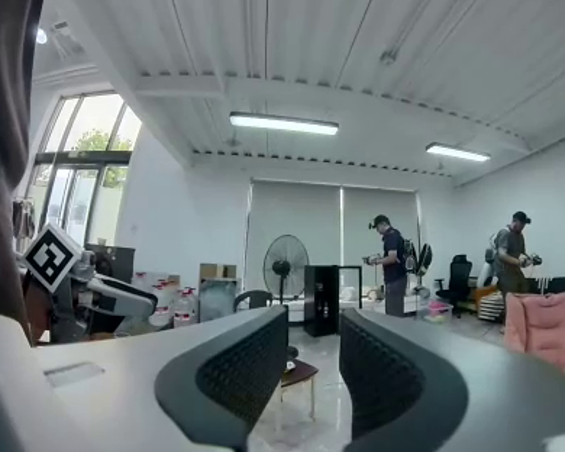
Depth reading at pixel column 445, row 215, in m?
3.86
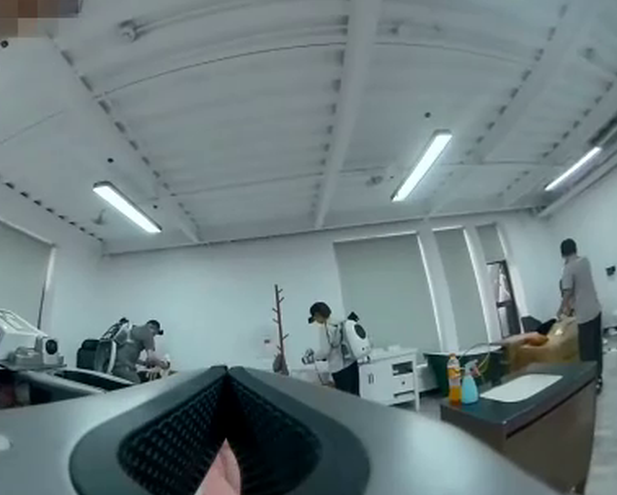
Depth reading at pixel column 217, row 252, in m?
3.66
